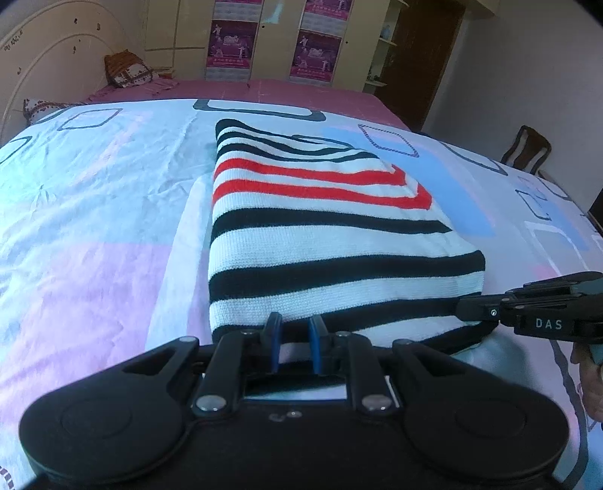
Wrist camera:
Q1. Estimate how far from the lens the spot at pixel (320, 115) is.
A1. It's roughly 52.7 centimeters from the lens.

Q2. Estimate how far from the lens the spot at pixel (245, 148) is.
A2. It's roughly 24.8 centimeters from the lens.

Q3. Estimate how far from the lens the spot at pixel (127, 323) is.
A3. It's roughly 14.9 centimeters from the lens.

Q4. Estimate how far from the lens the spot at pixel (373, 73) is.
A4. It's roughly 256.3 centimeters from the lens.

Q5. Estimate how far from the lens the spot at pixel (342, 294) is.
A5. It's roughly 16.0 centimeters from the lens.

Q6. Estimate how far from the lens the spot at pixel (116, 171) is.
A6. It's roughly 25.5 centimeters from the lens.

